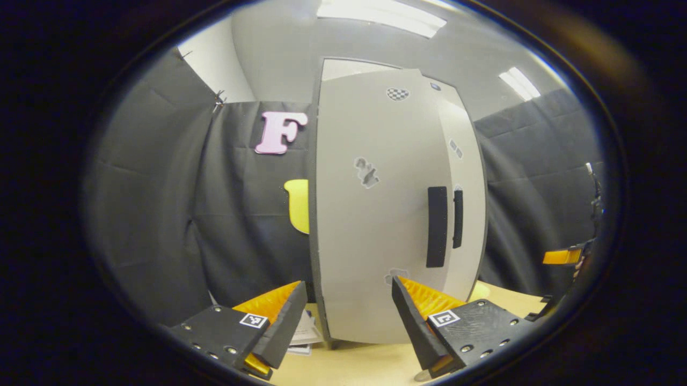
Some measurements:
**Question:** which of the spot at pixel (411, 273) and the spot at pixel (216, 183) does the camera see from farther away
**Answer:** the spot at pixel (216, 183)

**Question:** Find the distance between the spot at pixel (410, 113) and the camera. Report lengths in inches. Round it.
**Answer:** ~11 inches

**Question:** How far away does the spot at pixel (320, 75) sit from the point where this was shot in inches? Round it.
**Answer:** ~15 inches

